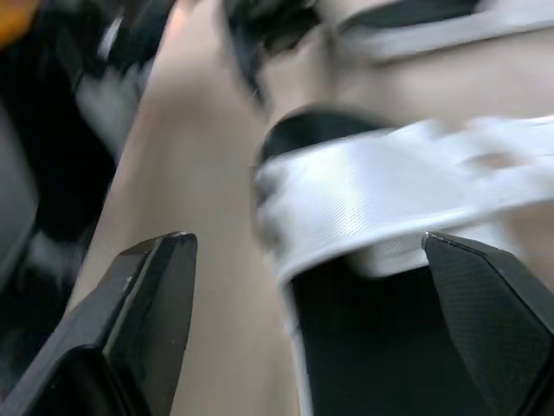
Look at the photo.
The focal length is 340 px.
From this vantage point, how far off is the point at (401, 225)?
roughly 4.4 inches

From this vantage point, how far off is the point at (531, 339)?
roughly 2.3 inches

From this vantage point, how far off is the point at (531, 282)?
roughly 2.6 inches

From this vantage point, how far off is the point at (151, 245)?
roughly 3.1 inches

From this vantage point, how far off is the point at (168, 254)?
roughly 3.0 inches

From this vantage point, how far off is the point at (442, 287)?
roughly 3.6 inches

